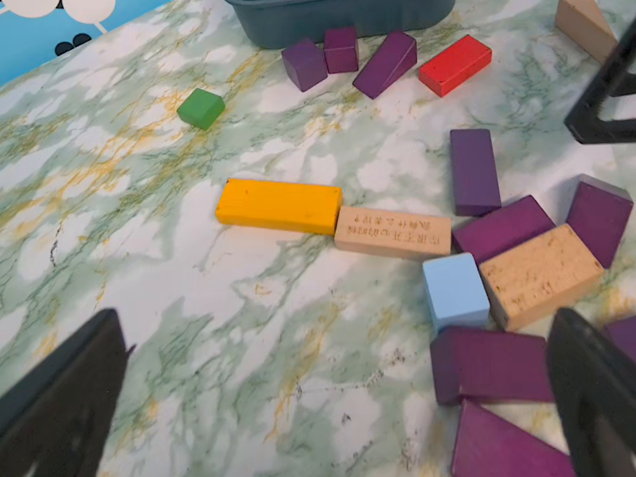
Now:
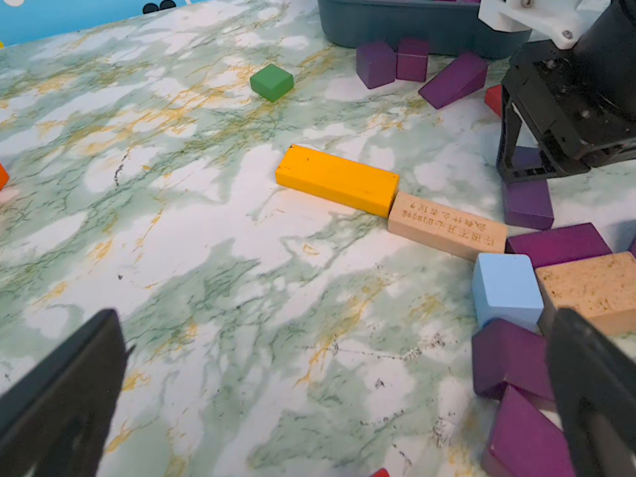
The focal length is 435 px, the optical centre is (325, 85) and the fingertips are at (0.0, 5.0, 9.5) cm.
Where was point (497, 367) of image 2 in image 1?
[455, 379]
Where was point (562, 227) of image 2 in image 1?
[505, 205]
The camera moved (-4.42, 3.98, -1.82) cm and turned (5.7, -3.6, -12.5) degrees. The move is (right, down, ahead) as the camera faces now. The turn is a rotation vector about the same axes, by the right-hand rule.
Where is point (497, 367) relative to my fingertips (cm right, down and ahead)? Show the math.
Match in image 1: (455, 379)
Lens distortion: small
Without the rotation = (455, 379) rotated by (-5.7, 3.6, 12.5) degrees = (418, 480)
Disparity in y = 480 − 367 = 113 px
Pixels from centre = 480 − 85 = 395 px
Depth = (focal length × move down − pixels from centre × move ahead) ÷ disparity = (435 × 3.98 − 395 × (-1.82)) ÷ 113 = (1731.3 − (-718.9)) ÷ 113 = 2450.2 ÷ 113 = 21.7 cm
Right of the camera ≈ 8.6 cm
Down from the camera ≈ 13.3 cm
Offset = (right, down, depth) − fingertips = (8.6, 13.3, 21.7) − (0.0, 5.0, 9.5) = (8.6, 8.3, 12.2) cm
Between the fingers? no
